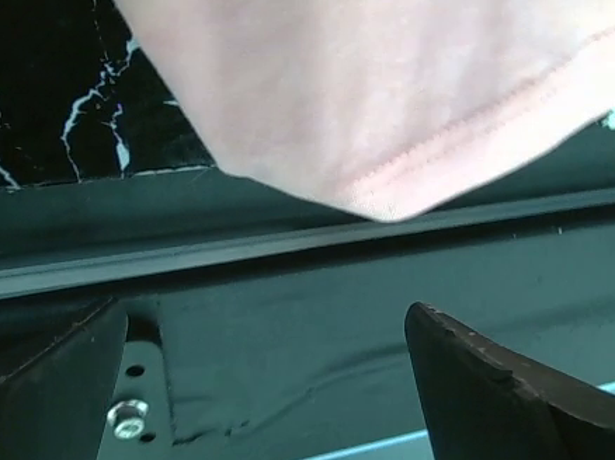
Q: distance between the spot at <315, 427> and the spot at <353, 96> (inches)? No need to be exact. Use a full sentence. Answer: The distance of the spot at <315, 427> from the spot at <353, 96> is about 6 inches.
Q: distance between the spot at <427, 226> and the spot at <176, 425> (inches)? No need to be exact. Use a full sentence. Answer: The distance of the spot at <427, 226> from the spot at <176, 425> is about 5 inches.
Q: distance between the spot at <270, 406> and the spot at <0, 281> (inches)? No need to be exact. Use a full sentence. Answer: The distance of the spot at <270, 406> from the spot at <0, 281> is about 5 inches.
